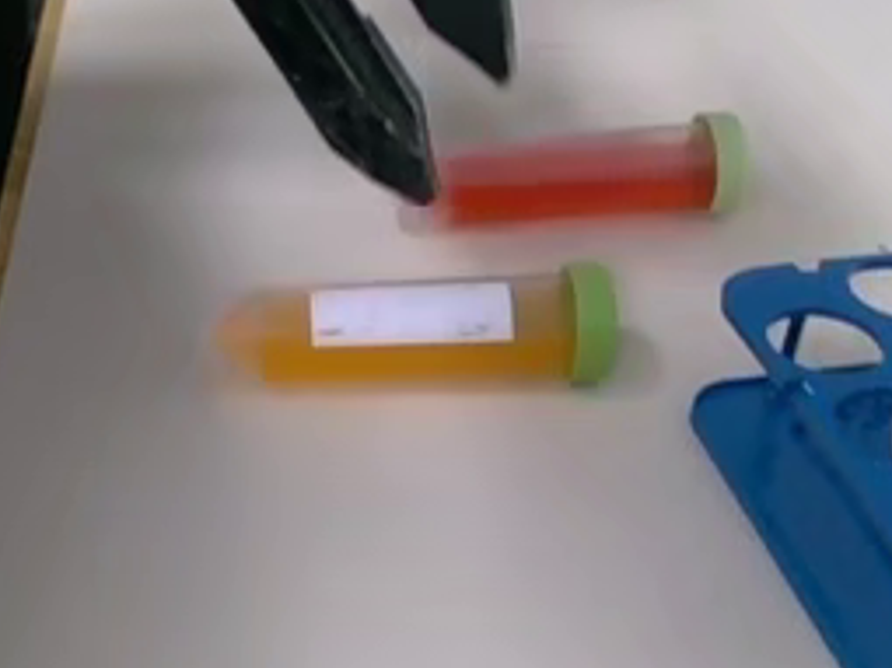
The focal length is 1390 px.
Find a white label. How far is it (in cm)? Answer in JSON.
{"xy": [449, 313], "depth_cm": 38.8}
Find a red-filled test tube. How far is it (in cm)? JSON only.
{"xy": [690, 166], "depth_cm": 46.0}
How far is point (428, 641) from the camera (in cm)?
32.6
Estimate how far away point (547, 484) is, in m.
0.369
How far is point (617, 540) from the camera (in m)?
0.352
